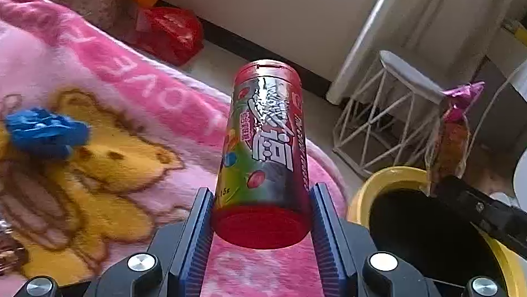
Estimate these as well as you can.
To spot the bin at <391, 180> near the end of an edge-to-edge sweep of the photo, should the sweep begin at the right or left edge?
left
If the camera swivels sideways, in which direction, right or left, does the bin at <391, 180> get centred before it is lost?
right
